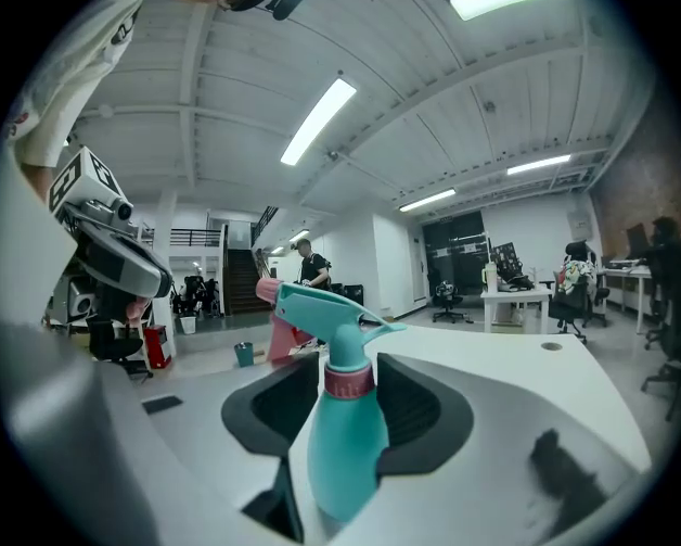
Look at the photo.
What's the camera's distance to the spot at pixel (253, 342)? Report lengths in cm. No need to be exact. The spot at pixel (253, 342) appears at a camera distance of 265 cm.
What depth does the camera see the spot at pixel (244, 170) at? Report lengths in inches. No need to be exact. The camera sees the spot at pixel (244, 170) at a depth of 90 in.
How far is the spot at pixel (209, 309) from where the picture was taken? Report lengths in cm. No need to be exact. In this image, the depth of the spot at pixel (209, 309) is roughly 372 cm.
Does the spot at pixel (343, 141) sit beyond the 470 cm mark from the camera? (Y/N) N
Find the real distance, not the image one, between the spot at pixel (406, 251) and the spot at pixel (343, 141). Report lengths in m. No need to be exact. From the spot at pixel (406, 251) to the spot at pixel (343, 141) it is 3.07 m.
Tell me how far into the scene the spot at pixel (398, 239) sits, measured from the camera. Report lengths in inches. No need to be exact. The spot at pixel (398, 239) lies at roughly 158 in from the camera.
